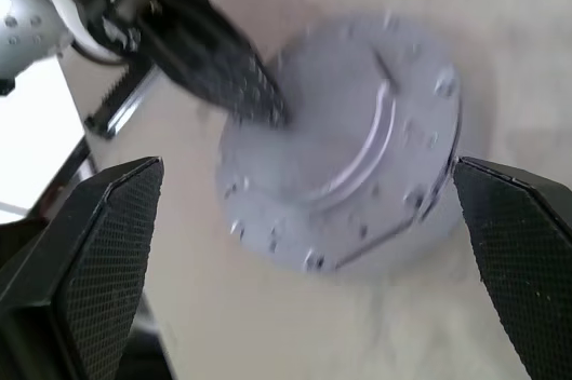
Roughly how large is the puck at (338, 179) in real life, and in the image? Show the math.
Physical size ≈ 9.1 cm
Endpoints: (337, 271), (340, 18)
Apparent size = √((340 − 337)² + (271 − 18)²) = 253 px
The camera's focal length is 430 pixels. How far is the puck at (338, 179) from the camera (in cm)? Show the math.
Depth = focal length × physical size ÷ apparent size = 430 × 9.1 ÷ 253 = 15.5 cm
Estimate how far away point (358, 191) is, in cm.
13.9
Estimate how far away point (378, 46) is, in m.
0.15
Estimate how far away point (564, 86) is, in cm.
13.6
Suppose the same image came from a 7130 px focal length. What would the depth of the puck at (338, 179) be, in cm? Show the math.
Depth = focal length × physical size ÷ apparent size = 7130 × 9.1 ÷ 253 = 256.5 cm
